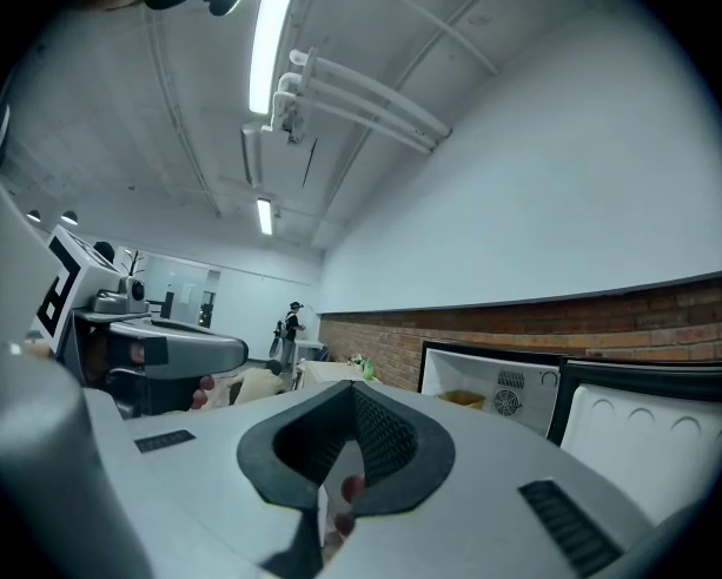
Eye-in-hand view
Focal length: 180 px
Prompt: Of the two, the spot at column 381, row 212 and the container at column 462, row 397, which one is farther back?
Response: the spot at column 381, row 212

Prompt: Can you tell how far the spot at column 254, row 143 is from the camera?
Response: 1.35 m

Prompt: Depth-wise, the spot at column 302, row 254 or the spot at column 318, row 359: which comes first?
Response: the spot at column 318, row 359

